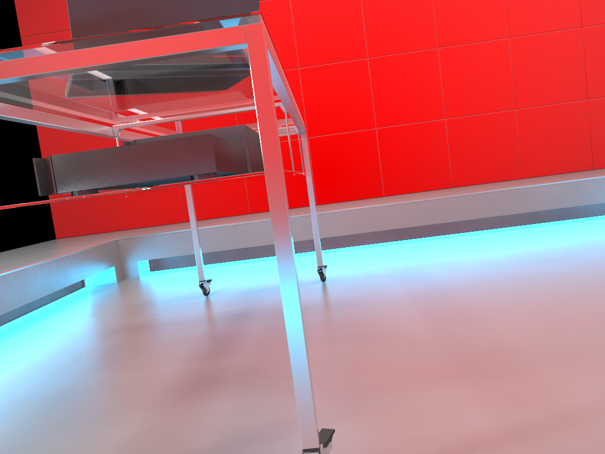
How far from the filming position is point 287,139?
3830 mm

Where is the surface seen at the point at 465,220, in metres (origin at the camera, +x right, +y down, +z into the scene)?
(1.01, -0.04, 3.24)

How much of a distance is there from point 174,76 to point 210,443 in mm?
691

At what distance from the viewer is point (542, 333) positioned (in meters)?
1.32

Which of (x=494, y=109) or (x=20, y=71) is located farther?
(x=494, y=109)

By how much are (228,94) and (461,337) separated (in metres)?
0.85

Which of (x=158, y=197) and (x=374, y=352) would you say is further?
(x=158, y=197)

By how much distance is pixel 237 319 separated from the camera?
72.9 inches

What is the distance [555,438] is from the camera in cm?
84

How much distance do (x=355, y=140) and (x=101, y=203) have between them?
1952mm

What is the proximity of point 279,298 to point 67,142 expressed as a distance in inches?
103

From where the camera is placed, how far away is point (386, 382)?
44.8 inches

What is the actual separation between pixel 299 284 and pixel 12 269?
3.85 ft

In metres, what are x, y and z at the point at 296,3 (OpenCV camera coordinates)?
(-0.04, -1.59, 3.73)

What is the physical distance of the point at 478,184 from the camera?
380cm

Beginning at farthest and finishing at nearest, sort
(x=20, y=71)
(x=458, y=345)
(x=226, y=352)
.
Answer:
(x=226, y=352) → (x=458, y=345) → (x=20, y=71)

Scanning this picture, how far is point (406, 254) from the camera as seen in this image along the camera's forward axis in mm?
2730

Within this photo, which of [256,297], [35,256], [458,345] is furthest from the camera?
[35,256]

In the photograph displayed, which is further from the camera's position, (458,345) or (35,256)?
(35,256)

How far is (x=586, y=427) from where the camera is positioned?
855 mm

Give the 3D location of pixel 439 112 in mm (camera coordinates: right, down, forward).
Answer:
(983, -826, 3764)

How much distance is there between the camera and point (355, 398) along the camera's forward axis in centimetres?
108

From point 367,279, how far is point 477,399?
124cm
